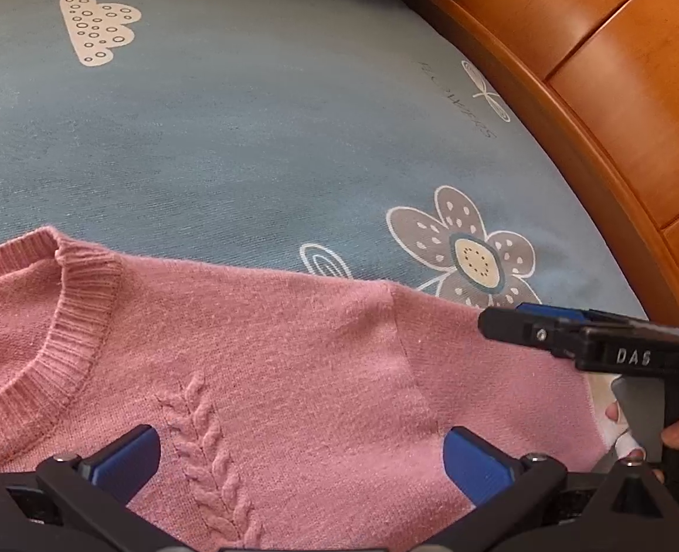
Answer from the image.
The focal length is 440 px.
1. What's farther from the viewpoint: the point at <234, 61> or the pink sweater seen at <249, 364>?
the point at <234, 61>
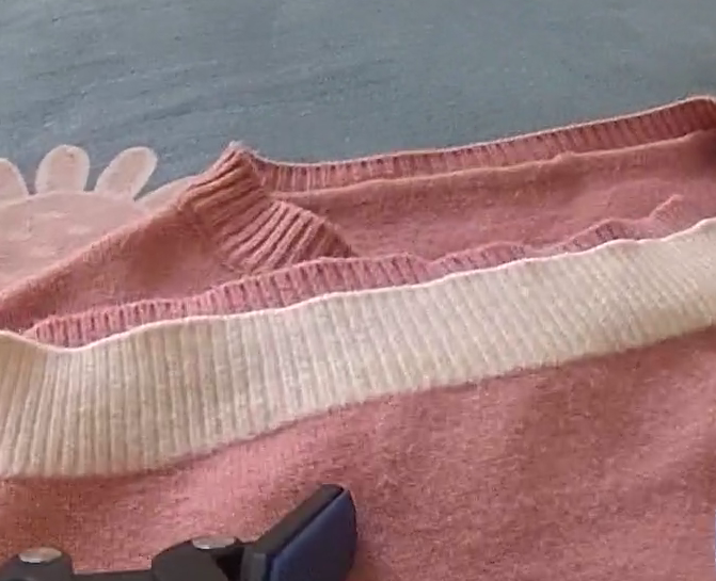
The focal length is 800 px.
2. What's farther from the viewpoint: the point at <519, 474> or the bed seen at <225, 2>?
the bed seen at <225, 2>
